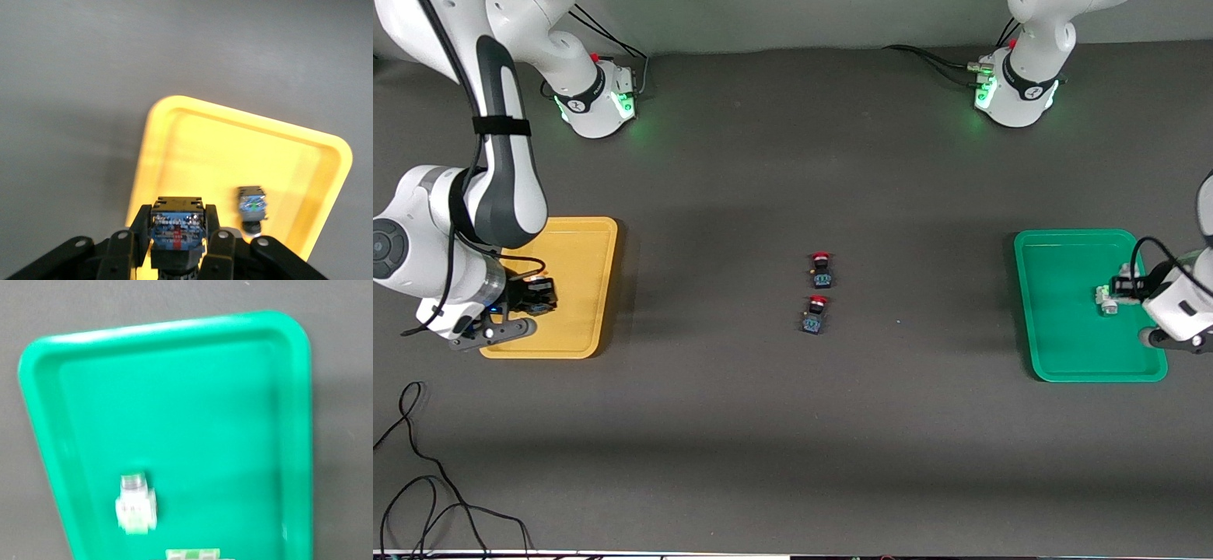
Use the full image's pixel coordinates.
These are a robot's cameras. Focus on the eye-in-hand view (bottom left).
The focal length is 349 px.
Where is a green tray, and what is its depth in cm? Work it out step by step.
Location: (223, 413)
Edge pixels: (45, 467), (312, 460)
Size in the image = sqrt((312 - 45)^2 + (467 - 460)^2) = 267 px
Actual size: about 26.7 cm
Depth = focal length * actual size / size in the image = 349 * 26.7 / 267 = 34.9 cm
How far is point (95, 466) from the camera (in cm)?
37.8
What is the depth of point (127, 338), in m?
0.311
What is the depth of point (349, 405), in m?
0.343
